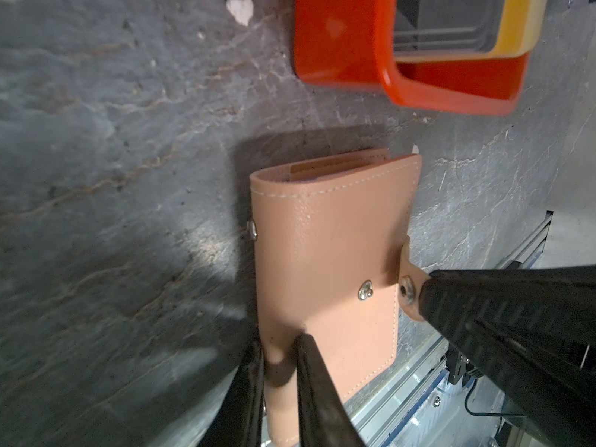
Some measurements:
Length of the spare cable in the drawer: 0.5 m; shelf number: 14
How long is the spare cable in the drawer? The spare cable in the drawer is 0.5 m long.
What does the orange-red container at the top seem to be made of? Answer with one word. Plastic
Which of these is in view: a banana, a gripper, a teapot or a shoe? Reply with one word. Gripper
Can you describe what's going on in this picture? A black gripper is reaching over a dark, marbled grey surface toward a pinkish-tan folded case with stitched edges and metal snaps. One of its fingers is beside the case's snap tab. An orange-red and yellow container sits near the top of the view.
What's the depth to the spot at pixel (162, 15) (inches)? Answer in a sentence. Measured from the camera, the spot at pixel (162, 15) is 2.2in away.
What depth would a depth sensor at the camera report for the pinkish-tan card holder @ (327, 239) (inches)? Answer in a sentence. Seen from the camera, the pinkish-tan card holder @ (327, 239) lies at a depth of 3.2in.
